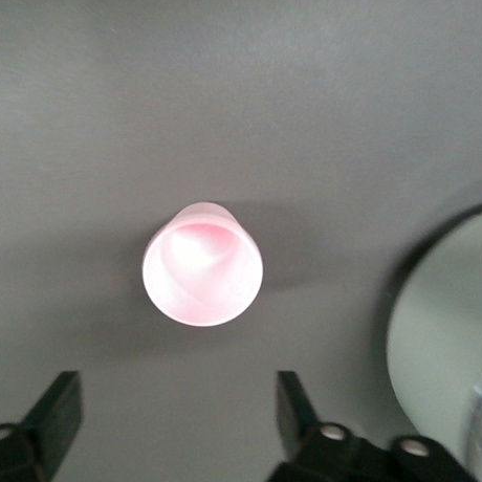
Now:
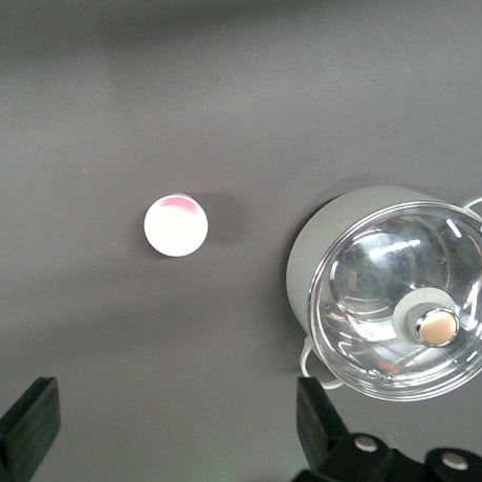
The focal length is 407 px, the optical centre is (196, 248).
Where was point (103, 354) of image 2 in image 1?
[91, 450]
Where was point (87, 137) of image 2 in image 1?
[44, 109]
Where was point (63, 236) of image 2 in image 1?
[16, 276]
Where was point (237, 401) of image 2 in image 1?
out of view
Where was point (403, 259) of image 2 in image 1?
out of view
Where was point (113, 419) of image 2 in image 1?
out of view
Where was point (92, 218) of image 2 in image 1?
[62, 247]
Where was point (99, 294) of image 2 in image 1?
[79, 365]
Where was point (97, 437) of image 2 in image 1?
out of view
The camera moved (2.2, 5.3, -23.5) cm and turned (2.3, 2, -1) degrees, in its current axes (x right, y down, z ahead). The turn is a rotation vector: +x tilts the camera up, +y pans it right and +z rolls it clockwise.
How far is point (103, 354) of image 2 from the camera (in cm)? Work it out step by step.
Same point in image 1: (91, 450)
Lens distortion: small
Without the rotation = (91, 450) rotated by (-2.3, -2, 1) degrees = (70, 471)
Disparity in y = 471 - 354 = 117 px
Pixels from centre = 471 - 248 = 223 px
Depth = (focal length * move down - pixels from centre * move ahead) / disparity = (407 * 5.3 - 223 * (-23.5)) / 117 = (2157.1 - (-5240.5)) / 117 = 7397.6 / 117 = 63.2 cm
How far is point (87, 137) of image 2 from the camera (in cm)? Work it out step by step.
Same point in image 1: (44, 109)
Lens distortion: small
Without the rotation = (44, 109) rotated by (-2.3, -2, 1) degrees = (32, 123)
Disparity in x = 32 - 87 = -55 px
Pixels from centre = 32 - 196 = -164 px
Depth = (focal length * move right - pixels from centre * move ahead) / disparity = (407 * 2.2 - (-164) * (-23.5)) / (-55) = (895.4 - 3854) / (-55) = -2958.6 / (-55) = 53.8 cm
